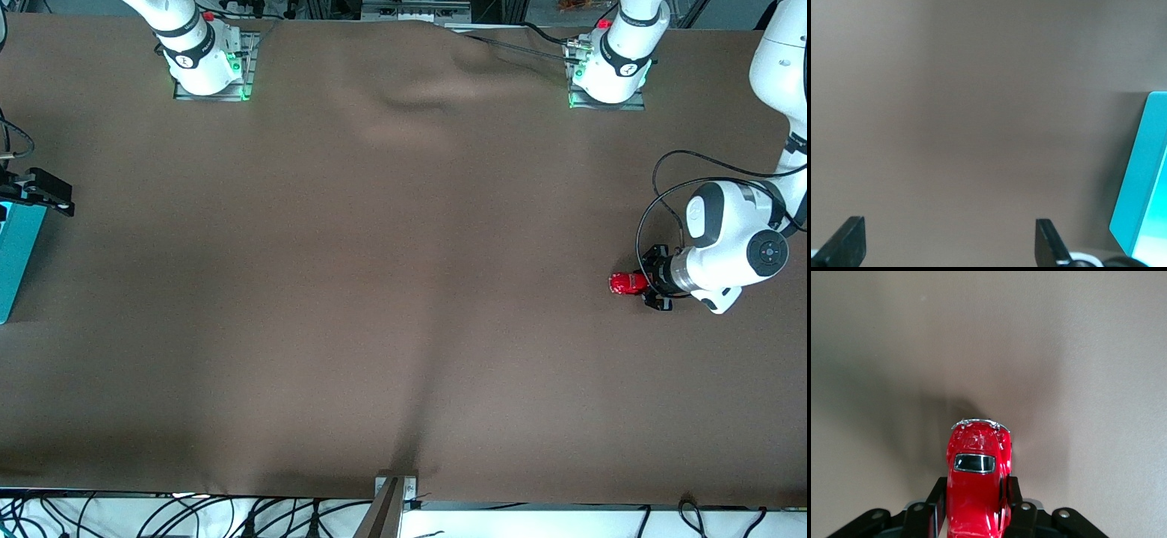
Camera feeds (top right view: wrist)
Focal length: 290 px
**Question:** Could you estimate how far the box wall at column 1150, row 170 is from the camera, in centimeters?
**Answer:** 52.5

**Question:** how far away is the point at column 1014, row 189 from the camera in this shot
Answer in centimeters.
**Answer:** 59.4

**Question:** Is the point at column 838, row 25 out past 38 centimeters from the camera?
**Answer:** yes

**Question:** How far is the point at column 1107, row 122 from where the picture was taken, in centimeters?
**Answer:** 58.0

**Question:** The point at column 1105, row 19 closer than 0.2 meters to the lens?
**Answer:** no

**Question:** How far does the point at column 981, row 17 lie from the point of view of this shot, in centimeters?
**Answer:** 51.2

